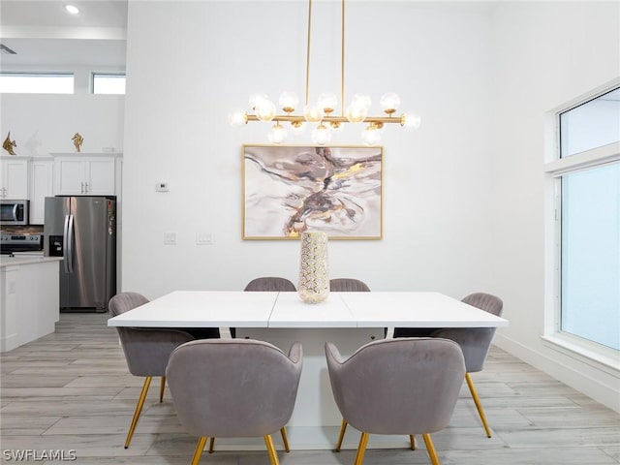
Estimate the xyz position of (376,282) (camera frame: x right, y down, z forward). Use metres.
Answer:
(0.72, 0.54, 4.11)

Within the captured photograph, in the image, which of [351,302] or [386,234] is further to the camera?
[386,234]

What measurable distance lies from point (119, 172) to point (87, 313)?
6.75ft

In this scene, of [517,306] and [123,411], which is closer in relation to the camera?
[123,411]

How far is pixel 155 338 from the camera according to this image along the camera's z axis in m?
1.95

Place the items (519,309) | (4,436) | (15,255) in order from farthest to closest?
(15,255), (519,309), (4,436)

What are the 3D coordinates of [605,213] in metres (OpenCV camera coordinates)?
(2.17, -0.14, 2.79)

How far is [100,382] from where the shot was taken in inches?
117

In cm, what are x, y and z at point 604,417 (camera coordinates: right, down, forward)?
(187, 117, 242)

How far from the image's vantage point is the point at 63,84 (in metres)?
6.16

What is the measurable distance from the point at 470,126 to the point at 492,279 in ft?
5.50

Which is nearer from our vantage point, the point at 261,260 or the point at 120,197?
the point at 261,260

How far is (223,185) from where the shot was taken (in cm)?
406

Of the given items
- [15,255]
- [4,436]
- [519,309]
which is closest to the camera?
[4,436]

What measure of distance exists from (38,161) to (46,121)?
0.65 meters

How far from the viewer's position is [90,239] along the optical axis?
5.35 meters

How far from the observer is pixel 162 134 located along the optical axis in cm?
405

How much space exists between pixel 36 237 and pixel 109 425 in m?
4.67

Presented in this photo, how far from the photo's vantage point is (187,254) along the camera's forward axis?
13.3 feet

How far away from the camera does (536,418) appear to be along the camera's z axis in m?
2.39

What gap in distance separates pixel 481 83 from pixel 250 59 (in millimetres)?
2527

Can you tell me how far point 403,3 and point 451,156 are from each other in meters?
1.72

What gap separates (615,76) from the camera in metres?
2.57
